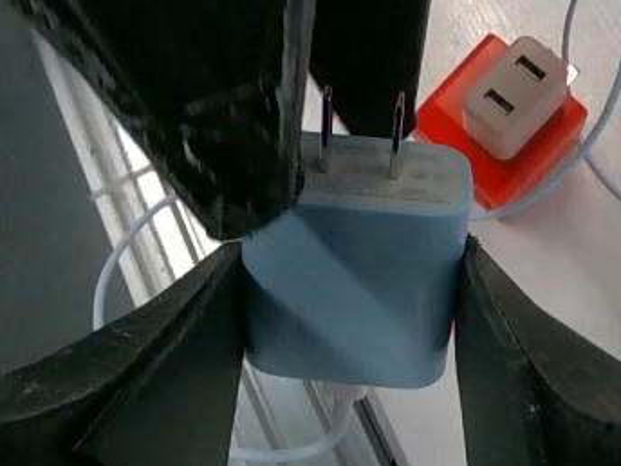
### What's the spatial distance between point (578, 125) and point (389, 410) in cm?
17.1 cm

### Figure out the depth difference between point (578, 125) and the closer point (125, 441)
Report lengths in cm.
22.5 cm

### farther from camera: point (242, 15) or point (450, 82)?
point (450, 82)

